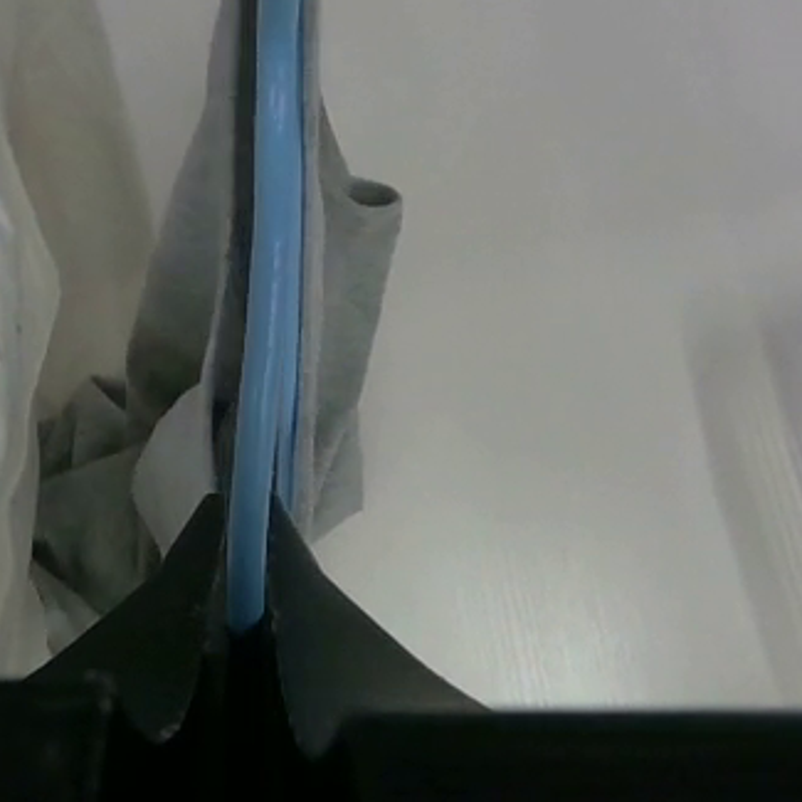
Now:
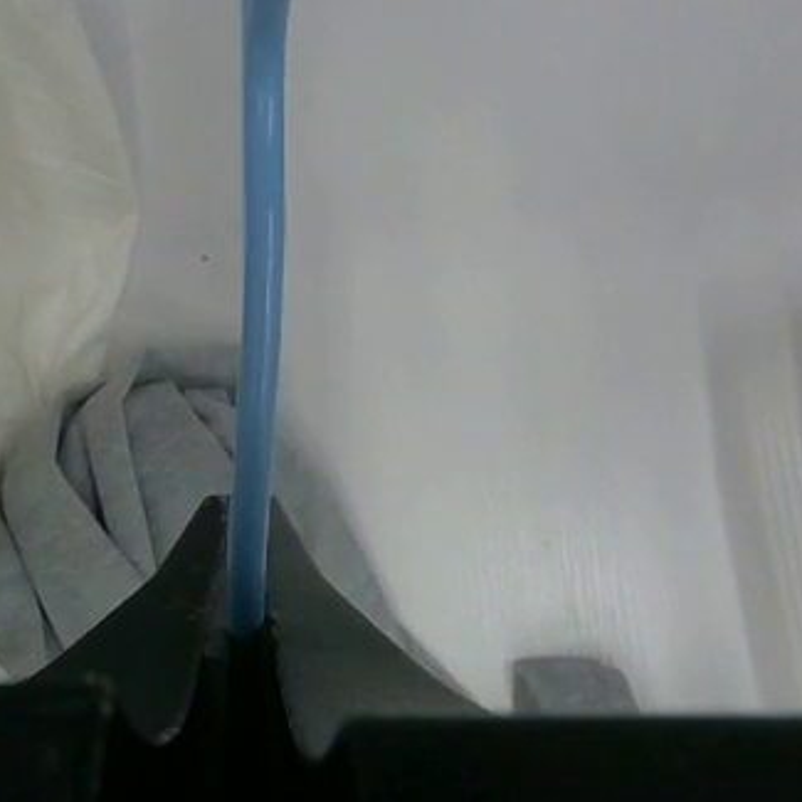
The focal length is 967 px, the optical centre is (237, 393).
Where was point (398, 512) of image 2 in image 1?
[422, 528]
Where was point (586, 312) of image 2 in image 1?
[577, 331]
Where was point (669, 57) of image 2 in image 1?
[629, 99]
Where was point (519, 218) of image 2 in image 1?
[508, 250]
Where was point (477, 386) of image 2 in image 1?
[484, 405]
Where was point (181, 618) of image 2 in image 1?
on the gripper
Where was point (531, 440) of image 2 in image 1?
[539, 452]
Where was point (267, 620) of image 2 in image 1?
on the gripper
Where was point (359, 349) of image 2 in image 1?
[372, 378]
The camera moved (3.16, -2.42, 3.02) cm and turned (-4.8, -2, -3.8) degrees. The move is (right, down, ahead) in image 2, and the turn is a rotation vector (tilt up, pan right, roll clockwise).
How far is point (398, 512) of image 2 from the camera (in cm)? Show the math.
In image 1: (422, 528)
Lens distortion: small
Without the rotation = (422, 528) rotated by (4.8, 2, 3.8) degrees = (449, 460)
Shift in y = 460 - 512 = -52 px
Pixels from centre = 460 - 393 = 67 px
Depth = (focal length * move down - pixels from centre * move ahead) / shift = (967 * (-2.42) - 67 * 3.02) / (-52) = (-2340.14 - 202.34) / (-52) = -2542.48 / (-52) = 48.9 cm
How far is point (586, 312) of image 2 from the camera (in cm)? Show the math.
In image 1: (577, 331)
Lens distortion: small
Without the rotation = (577, 331) rotated by (4.8, 2, 3.8) degrees = (624, 272)
Shift in y = 272 - 312 = -40 px
Pixels from centre = 272 - 393 = -121 px
Depth = (focal length * move down - pixels from centre * move ahead) / shift = (967 * (-2.42) - (-121) * 3.02) / (-40) = (-2340.14 - (-365.42)) / (-40) = -1974.72 / (-40) = 49.4 cm
